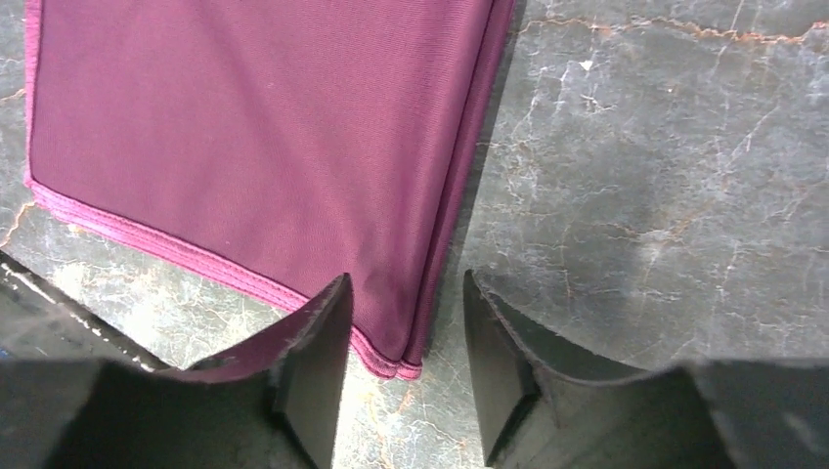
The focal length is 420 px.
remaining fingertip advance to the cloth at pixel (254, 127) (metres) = 0.067
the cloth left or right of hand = left
